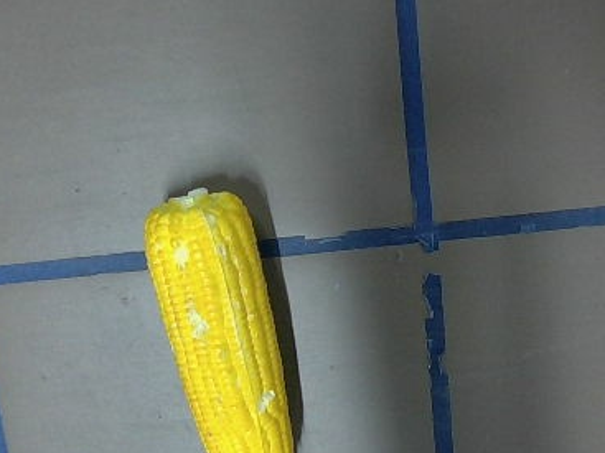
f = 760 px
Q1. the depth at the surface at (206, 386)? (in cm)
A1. 36.3

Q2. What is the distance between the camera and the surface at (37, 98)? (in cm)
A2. 38.4

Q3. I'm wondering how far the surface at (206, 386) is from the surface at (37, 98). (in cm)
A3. 16.3

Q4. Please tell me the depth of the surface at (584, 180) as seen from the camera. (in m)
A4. 0.382

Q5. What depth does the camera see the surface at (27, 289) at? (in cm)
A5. 40.6

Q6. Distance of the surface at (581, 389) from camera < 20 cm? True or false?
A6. False.

